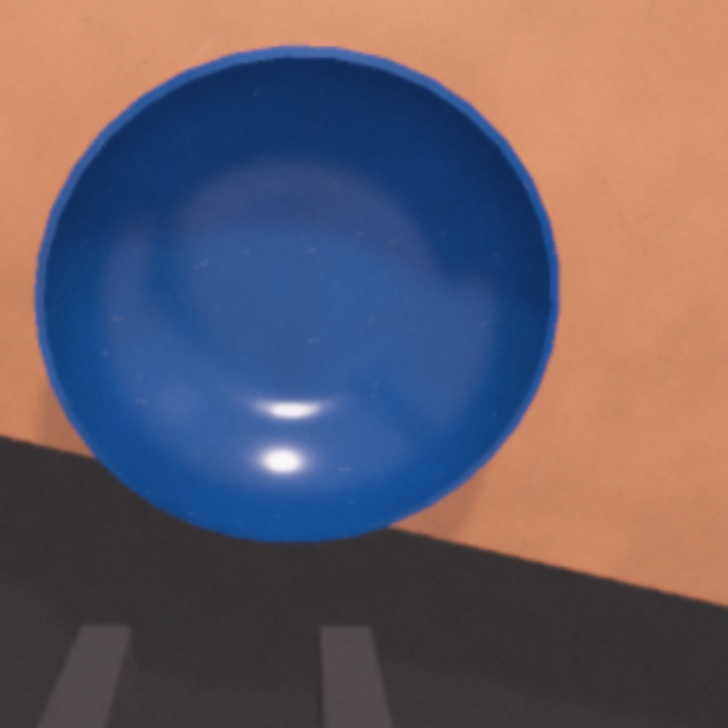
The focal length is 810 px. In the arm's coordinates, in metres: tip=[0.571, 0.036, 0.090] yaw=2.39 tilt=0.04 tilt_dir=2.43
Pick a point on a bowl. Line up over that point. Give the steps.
Bowl: pixel (296, 294)
Where the gripper would land: (245, 297)
Error right in the image ≈ 0.019 m
Error up in the image ≈ 0.001 m
Image right, in the arm's axes = (cos(yaw), sin(yaw)) = (cos(2.39), sin(2.39)) = (-0.731, 0.683)
Image up, in the arm's axes = (-sin(yaw), cos(yaw)) = (-0.683, -0.731)
Move = error right × image right + error up × image up = 0.019 × (-0.731, 0.683) + 0.001 × (-0.683, -0.731) = (-0.015, 0.012) m
New position = tip + move = (0.571, 0.036) + (-0.015, 0.012) = (0.556, 0.048) m
Distance to move = √((-0.015)² + 0.012²) = 0.019 m
Lined up to begin with (within 0.02 m)? 0.019 < 0.02, so yes
